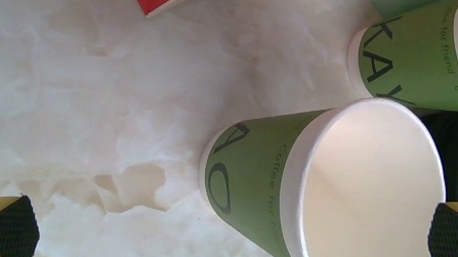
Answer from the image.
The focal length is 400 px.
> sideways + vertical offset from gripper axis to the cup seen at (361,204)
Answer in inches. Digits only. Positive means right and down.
[2.7, 3.3]
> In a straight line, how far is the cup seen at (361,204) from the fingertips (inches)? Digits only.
5.6
